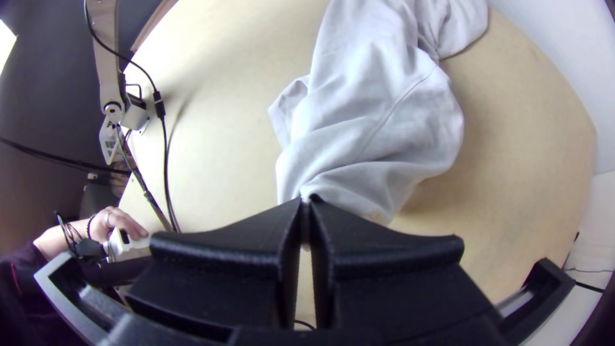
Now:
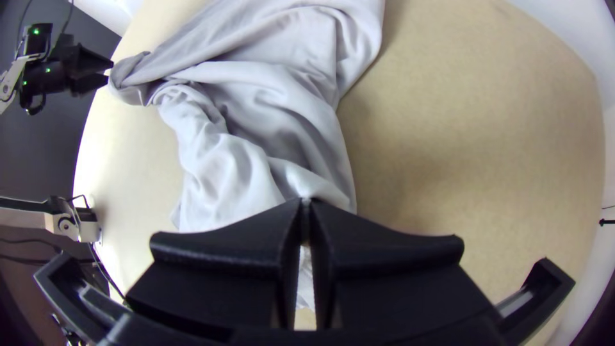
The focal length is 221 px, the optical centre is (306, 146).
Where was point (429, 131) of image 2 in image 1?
[472, 102]
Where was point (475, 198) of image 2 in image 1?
[491, 155]
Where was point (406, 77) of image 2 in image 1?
[464, 68]
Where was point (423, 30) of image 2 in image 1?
[480, 45]
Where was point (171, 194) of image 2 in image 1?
[269, 90]
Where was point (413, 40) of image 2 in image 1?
[473, 48]
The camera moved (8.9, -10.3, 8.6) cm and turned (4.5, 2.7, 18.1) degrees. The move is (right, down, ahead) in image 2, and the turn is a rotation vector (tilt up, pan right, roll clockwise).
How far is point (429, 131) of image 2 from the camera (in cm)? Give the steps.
In image 1: (472, 102)
Lens distortion: too large to triangulate
Estimated depth ~ 19.0 cm
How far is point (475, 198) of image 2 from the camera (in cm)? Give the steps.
In image 1: (491, 155)
Lens distortion: too large to triangulate
Estimated depth ~ 16.5 cm
